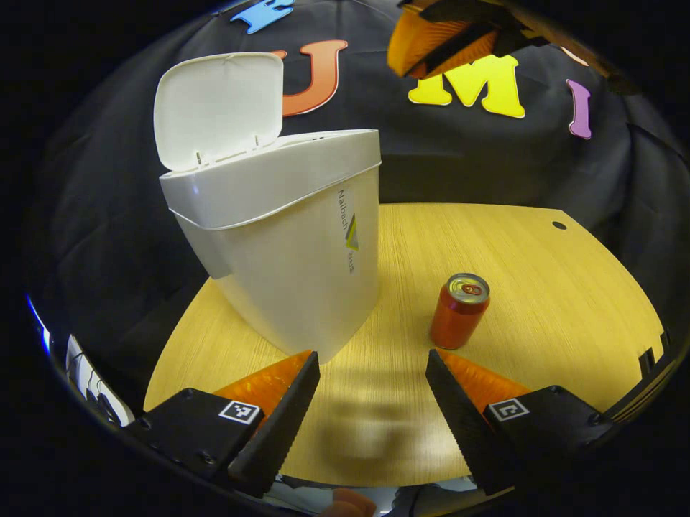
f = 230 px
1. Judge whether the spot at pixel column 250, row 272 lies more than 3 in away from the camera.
Yes
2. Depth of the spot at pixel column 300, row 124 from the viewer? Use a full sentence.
The distance between the lens and the spot at pixel column 300, row 124 is 18.8 in.
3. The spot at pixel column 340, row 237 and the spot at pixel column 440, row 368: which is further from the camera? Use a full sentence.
Depth comparison of the spot at pixel column 340, row 237 and the spot at pixel column 440, row 368: the farther is the spot at pixel column 340, row 237.
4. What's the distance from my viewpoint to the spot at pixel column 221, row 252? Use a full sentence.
The spot at pixel column 221, row 252 has a depth from the camera of 5.9 in.
